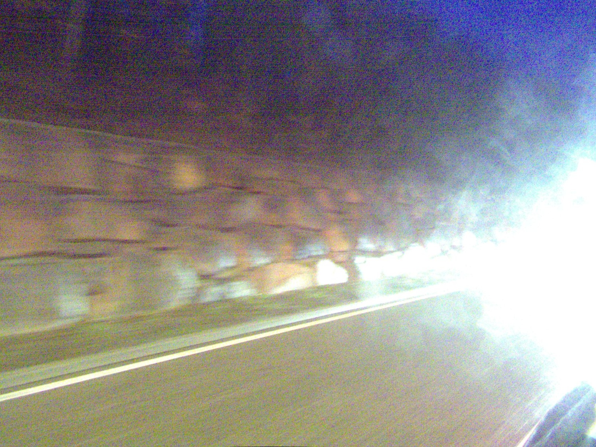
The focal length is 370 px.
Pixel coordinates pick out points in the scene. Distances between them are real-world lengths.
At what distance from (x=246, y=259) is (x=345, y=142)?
11.2 m

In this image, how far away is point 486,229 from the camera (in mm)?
13624

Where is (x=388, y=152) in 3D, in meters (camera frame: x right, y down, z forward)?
(3.97, -2.99, 16.54)

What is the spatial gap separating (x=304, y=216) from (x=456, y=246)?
687cm

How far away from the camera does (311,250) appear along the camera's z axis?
748cm

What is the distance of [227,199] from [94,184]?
2.11 metres

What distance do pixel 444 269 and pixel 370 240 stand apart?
3.28m

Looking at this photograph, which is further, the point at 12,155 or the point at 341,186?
the point at 341,186

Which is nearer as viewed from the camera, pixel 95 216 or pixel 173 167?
pixel 95 216

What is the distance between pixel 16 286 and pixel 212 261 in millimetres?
2614

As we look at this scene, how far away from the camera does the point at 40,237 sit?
4334 mm

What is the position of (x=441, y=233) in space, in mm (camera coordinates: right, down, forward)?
(4240, 289, 11358)

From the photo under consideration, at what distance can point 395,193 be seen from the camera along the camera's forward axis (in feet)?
33.0

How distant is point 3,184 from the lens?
4.11 meters

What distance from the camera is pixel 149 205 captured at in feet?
17.9

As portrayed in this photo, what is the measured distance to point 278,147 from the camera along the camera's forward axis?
12.3 metres

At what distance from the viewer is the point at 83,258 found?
474cm

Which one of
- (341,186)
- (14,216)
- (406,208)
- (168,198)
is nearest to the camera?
(14,216)

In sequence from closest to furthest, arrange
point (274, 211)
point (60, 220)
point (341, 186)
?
point (60, 220) < point (274, 211) < point (341, 186)

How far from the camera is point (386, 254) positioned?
930 cm

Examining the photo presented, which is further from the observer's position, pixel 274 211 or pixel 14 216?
pixel 274 211

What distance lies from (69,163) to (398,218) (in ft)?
25.1

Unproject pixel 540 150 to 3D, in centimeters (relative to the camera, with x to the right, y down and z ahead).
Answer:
(1640, -477, 2630)
